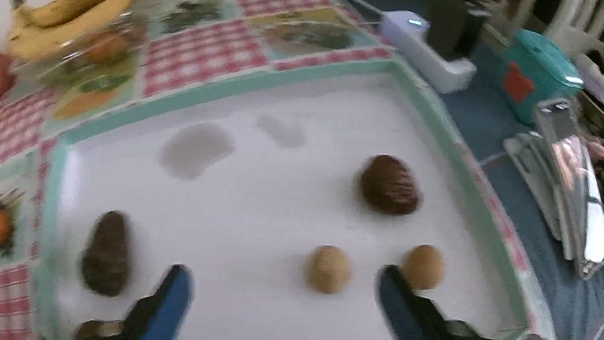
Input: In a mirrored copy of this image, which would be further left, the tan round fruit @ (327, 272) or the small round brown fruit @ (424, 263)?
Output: the small round brown fruit
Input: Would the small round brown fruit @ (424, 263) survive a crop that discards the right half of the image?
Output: no
